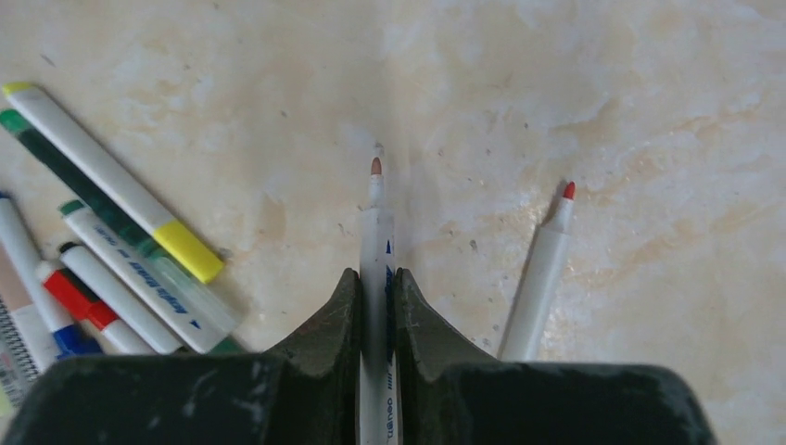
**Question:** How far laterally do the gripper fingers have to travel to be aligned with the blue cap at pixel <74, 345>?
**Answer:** 14.5 centimeters left.

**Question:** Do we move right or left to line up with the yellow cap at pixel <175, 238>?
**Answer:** Left.

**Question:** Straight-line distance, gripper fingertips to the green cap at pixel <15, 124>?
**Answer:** 17.9 centimeters.

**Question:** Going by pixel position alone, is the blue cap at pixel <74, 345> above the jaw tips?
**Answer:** No.

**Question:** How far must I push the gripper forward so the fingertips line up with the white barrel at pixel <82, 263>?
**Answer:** 2.3 centimeters.

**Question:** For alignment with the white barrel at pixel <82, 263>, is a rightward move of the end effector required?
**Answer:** No.

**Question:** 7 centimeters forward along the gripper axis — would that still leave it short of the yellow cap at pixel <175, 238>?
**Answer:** No.

